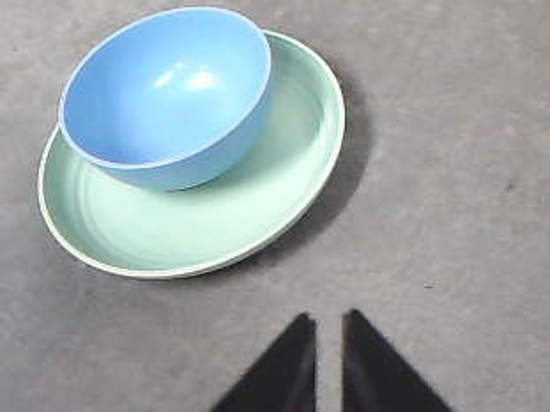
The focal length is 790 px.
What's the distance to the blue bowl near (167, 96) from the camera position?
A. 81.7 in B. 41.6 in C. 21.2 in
C
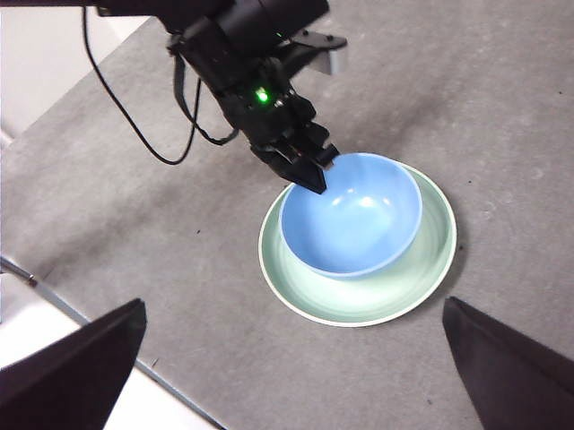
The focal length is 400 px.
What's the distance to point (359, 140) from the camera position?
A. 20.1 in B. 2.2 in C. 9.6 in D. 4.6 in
A
